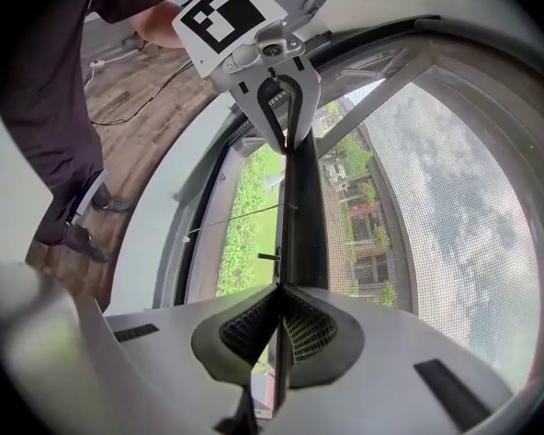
Measured from the camera, the surface at 179,143 is 115.1 cm away.
The depth of the bar at 304,199 is 12.8 cm.
The surface at 235,123 has a depth from the camera of 44.8 cm.
The straight-line distance between the bar at 304,199 and the surface at 301,208 is 1.0 cm.
